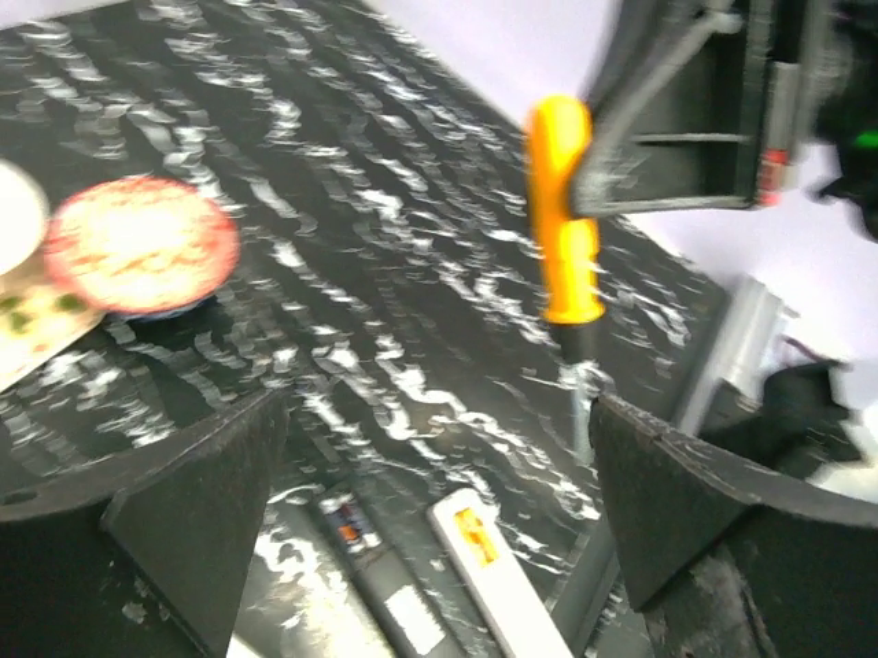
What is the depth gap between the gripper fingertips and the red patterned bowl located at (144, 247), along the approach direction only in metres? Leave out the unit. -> 0.244
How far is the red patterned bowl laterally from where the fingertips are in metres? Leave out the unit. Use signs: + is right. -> -0.236
